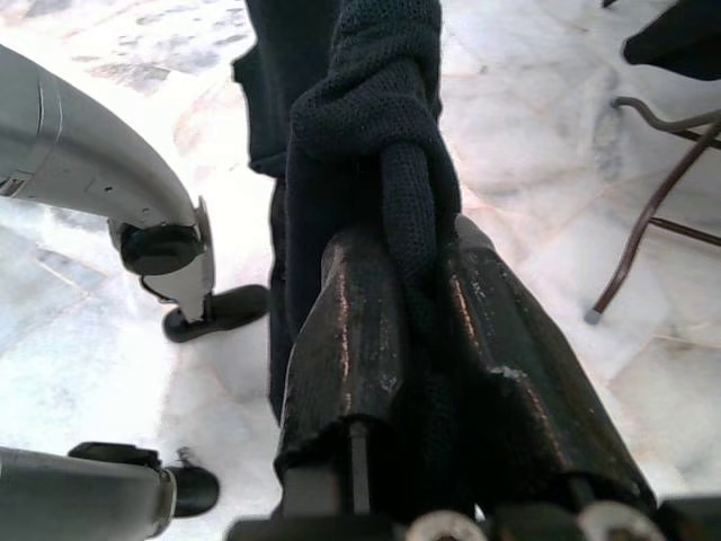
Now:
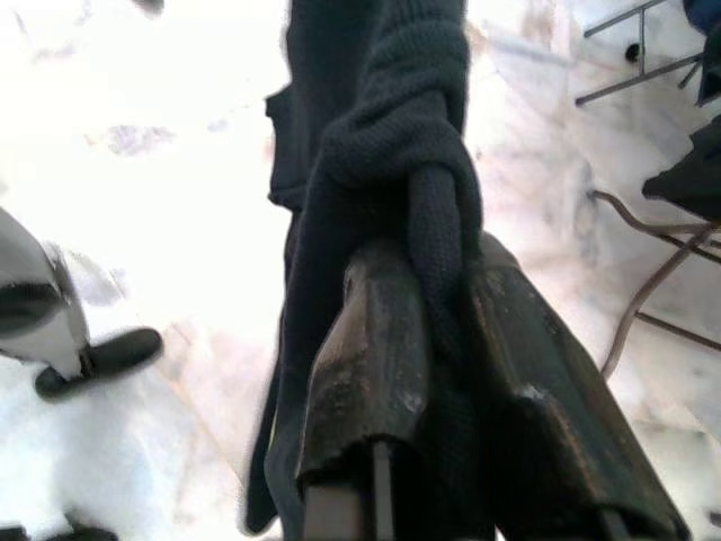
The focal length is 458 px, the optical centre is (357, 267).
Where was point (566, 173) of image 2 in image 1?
[586, 82]
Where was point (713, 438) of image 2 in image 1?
out of view
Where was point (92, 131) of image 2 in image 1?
[86, 71]
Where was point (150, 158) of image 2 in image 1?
[140, 93]
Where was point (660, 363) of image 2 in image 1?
[690, 279]
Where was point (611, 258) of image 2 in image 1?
[636, 170]
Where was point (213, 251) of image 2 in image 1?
[200, 178]
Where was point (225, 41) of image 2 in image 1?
out of view
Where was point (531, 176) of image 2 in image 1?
[543, 87]
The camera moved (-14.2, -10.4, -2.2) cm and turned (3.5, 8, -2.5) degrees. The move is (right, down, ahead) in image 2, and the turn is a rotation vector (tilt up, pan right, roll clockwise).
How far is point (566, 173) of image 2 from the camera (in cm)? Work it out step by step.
In image 1: (586, 82)
Lens distortion: small
With the camera's turn undone = (586, 82) rotated by (-3.5, -8, 2.5) degrees = (514, 131)
Shift in x = 514 - 566 = -52 px
Pixels from centre = 514 - 357 = 157 px
Depth = (focal length · move right - pixels from centre · move ahead) / shift = (458 · (-14.2) - 157 · (-2.2)) / (-52) = (-6503.6 - (-345.4)) / (-52) = -6158.2 / (-52) = 118.4 cm
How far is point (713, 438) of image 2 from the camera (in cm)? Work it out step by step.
In image 1: out of view, so can't triangulate
Depth by eye ≈ 95.8 cm
